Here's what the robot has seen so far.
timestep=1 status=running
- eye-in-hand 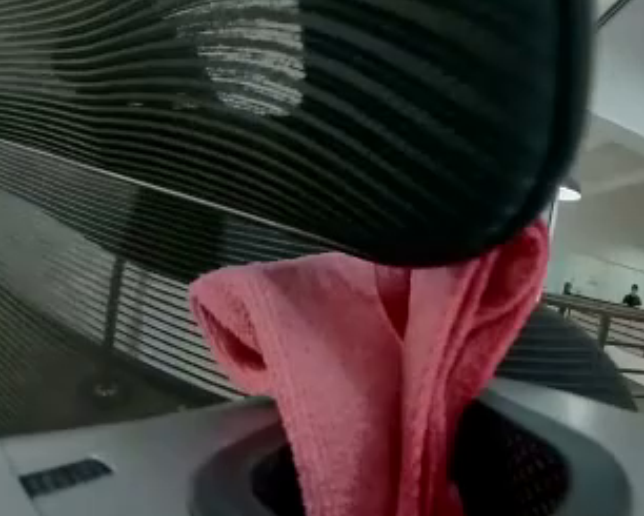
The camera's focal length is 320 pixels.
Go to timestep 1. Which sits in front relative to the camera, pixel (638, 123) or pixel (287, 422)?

Pixel (287, 422)

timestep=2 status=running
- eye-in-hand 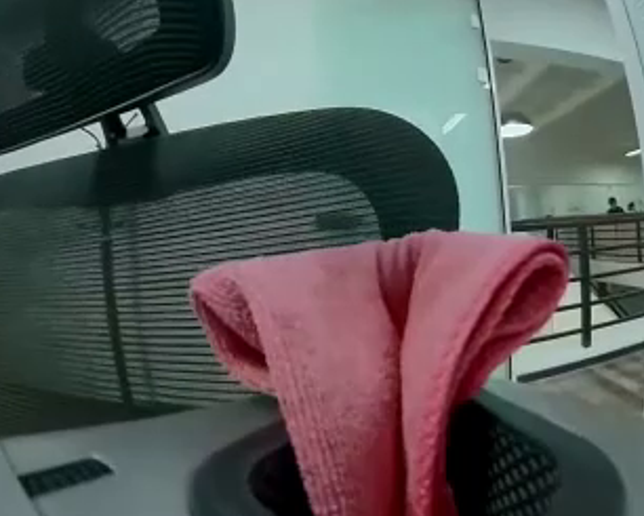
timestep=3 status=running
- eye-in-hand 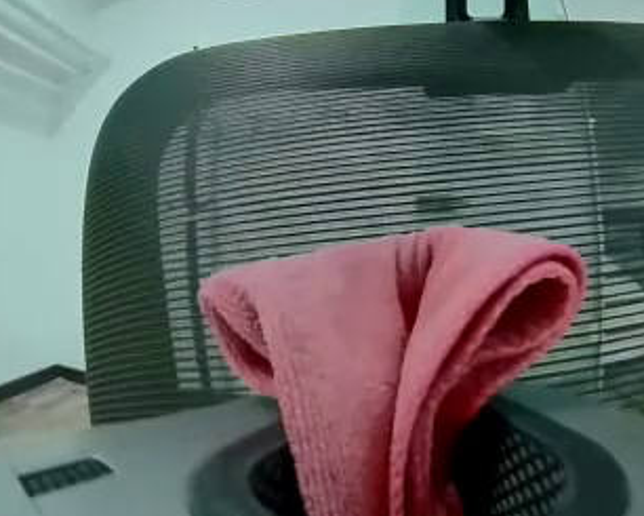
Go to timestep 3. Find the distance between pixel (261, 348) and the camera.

About 86 millimetres

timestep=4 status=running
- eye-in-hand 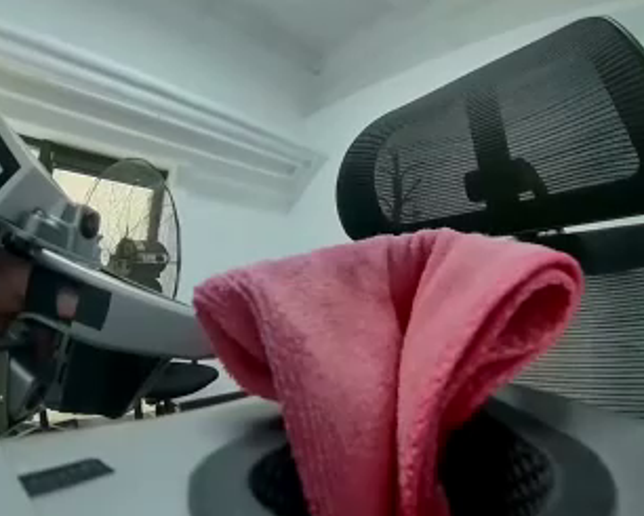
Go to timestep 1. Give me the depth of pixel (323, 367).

About 79 millimetres

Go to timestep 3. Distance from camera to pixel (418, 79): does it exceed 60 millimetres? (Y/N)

Y

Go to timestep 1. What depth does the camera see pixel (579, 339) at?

About 95 millimetres

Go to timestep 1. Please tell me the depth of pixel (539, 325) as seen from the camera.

About 103 millimetres

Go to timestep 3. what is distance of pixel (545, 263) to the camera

About 61 millimetres

